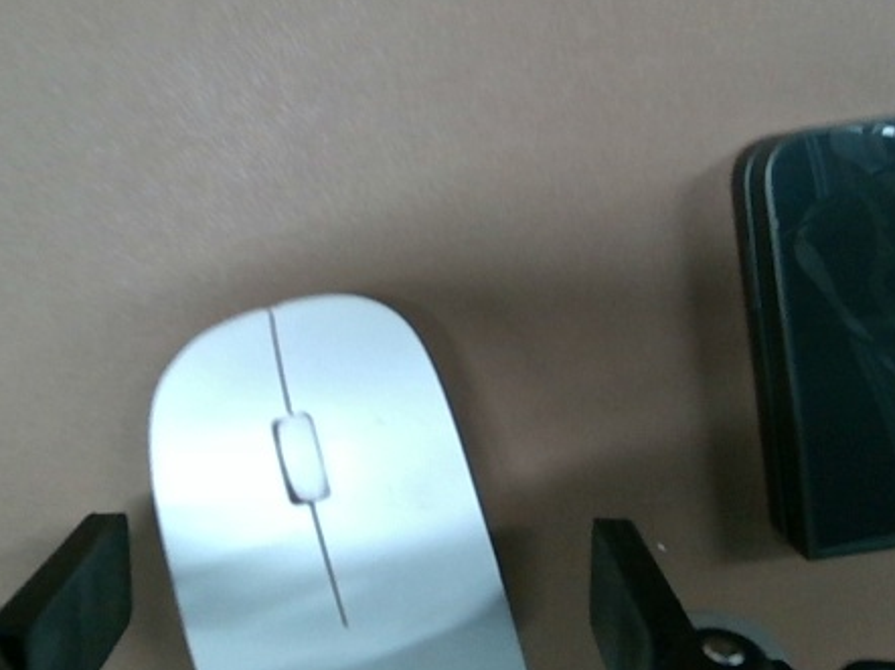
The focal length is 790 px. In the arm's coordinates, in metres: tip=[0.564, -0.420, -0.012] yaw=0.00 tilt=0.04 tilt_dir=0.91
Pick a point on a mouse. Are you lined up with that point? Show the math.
Mouse: pixel (333, 525)
Spot straight below the gripper: (362, 536)
Error right in the picture ≈ -0.003 m
Error up in the picture ≈ 0.015 m
Picture right, in the arm's axes = (cos(yaw), sin(yaw)) = (cos(0.00), sin(0.00)) = (1.000, 0.000)
Picture up, in the arm's axes = (-sin(yaw), cos(yaw)) = (0.000, 1.000)
Move = error right * picture right + error up * picture up = -0.003 * (1.000, 0.000) + 0.015 * (0.000, 1.000) = (-0.003, 0.015) m
Target = tip + move = (0.564, -0.420) + (-0.003, 0.015) = (0.561, -0.405) m
Length of the move = sqrt((-0.003)^2 + 0.015^2) = 0.015 m
Lined up (within 0.02 m)? 0.015 < 0.02, so yes
